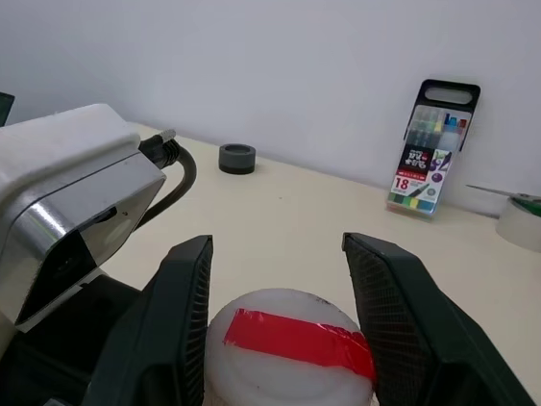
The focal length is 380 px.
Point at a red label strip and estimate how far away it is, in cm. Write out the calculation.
Pixel: (325, 345)
Edge pixels: (230, 323), (372, 358)
Size in the image = sqrt((372 - 230)^2 + (358 - 323)^2) = 146 px
Actual size ≈ 3.2 cm
Distance from the camera = focal length * actual size / size in the image = 380 * 3.2 / 146 = 8.3 cm
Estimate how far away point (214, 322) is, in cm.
8.9
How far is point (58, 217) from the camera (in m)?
0.079
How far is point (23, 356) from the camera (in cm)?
10.9
